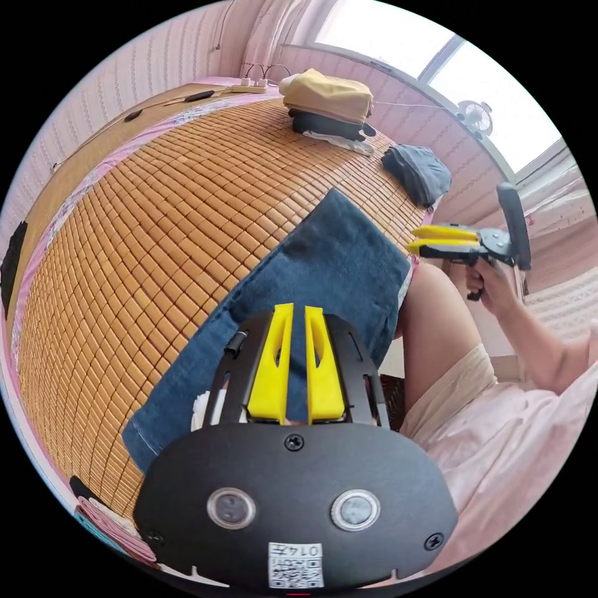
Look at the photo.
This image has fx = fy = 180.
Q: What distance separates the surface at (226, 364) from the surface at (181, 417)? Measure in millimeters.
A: 189 mm
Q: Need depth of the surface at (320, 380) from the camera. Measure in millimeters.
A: 72 mm
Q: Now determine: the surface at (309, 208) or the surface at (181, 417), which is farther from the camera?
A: The surface at (309, 208)
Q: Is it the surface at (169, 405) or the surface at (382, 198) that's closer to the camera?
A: The surface at (169, 405)
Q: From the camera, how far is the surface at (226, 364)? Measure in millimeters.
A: 76 mm
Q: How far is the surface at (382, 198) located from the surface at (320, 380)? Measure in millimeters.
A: 460 mm
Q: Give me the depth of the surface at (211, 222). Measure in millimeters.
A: 252 mm
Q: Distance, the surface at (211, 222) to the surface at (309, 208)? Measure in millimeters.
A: 177 mm
